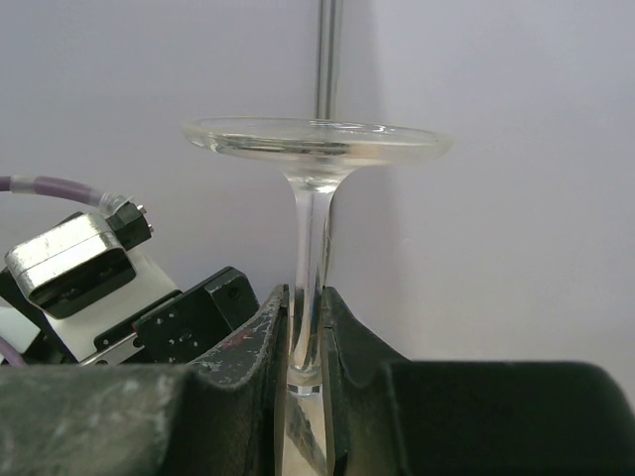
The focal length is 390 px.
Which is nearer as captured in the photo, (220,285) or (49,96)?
(220,285)

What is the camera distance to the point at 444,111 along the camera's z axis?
1.684 feet

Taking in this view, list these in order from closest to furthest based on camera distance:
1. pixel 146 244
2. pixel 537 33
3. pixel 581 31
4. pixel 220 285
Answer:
1. pixel 220 285
2. pixel 581 31
3. pixel 537 33
4. pixel 146 244

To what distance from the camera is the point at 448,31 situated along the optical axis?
479 mm

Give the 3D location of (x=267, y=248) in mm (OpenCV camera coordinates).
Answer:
(-112, 16, 872)

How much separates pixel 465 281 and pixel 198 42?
55.5cm

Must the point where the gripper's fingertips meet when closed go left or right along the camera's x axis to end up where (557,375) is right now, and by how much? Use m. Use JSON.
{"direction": "right", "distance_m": 0.025}

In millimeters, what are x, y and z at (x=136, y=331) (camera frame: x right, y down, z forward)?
(-89, 45, 191)

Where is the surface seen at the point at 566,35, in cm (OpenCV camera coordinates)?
(23.2, -19.2, 35.8)

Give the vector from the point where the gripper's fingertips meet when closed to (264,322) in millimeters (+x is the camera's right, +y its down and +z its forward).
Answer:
(-11, 2, -44)

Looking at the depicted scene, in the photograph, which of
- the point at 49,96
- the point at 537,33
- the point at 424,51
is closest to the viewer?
the point at 537,33

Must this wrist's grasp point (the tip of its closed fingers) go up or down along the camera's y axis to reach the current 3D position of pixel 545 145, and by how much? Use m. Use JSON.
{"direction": "up", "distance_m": 0.120}

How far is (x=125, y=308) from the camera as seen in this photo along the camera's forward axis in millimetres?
195

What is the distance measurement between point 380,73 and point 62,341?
576 millimetres

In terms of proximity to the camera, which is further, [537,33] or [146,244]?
[146,244]

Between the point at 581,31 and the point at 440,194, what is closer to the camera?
the point at 581,31

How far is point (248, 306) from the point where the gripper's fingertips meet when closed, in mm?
71

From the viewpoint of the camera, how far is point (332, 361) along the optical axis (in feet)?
0.283

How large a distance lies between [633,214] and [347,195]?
0.512 m

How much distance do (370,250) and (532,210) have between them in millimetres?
359

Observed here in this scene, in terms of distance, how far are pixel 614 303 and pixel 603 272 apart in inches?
1.23

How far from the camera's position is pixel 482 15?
0.432 meters

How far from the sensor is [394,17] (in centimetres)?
55.9

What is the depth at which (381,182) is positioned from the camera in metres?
0.681

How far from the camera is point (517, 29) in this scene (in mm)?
399

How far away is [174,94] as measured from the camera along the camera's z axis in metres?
0.646

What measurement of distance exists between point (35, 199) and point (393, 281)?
2.032 ft
